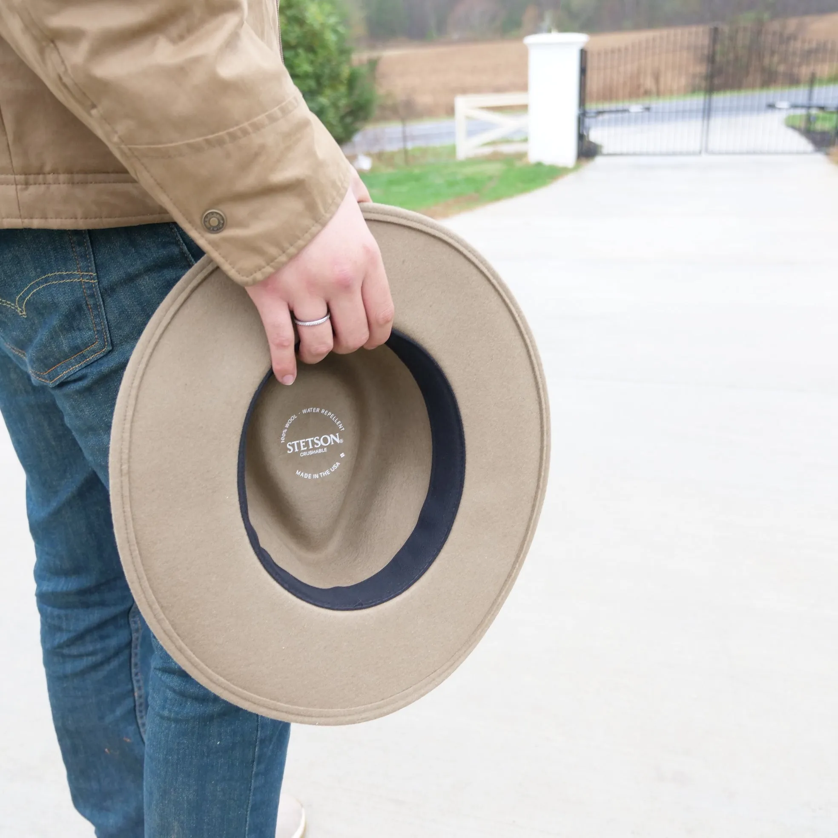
1. I'm about to grab the jacket cuff seen at (251,187). How wide is it? I need it in inches.
4.8 inches
2. I'm about to grab the hat interior seen at (354,473). How wide is it? I need it in inches.
6.8 inches
3. I'm about to grab the tan felt hat seen at (333,485). How wide is it? I need it in inches.
13.0 inches
4. How far would I have to move to get from the hat interior seen at (354,473) to the jacket cuff seen at (251,187) in a straight line? I need it in inches.
11.1 inches
